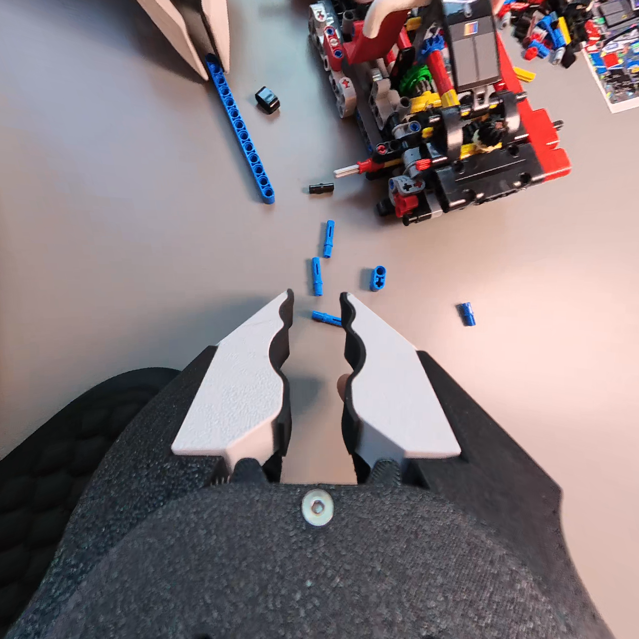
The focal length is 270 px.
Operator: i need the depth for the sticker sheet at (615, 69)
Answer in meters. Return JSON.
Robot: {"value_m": 0.211}
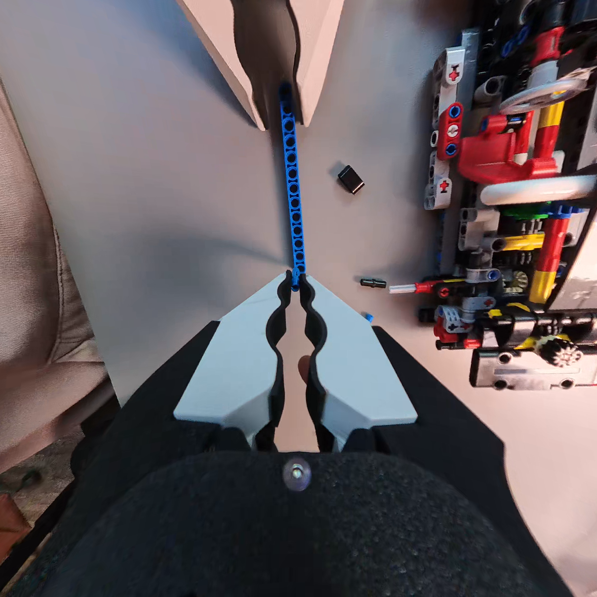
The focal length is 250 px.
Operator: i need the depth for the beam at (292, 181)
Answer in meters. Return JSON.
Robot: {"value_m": 0.148}
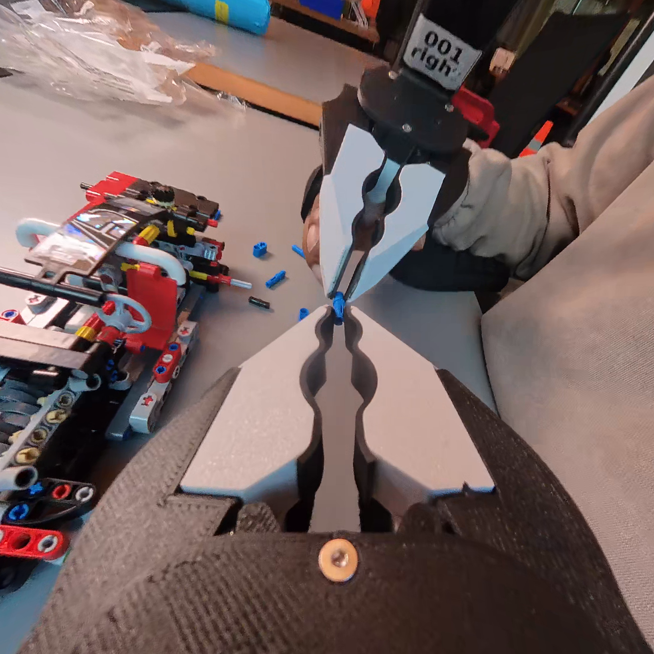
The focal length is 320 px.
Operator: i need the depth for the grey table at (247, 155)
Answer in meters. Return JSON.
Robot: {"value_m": 0.445}
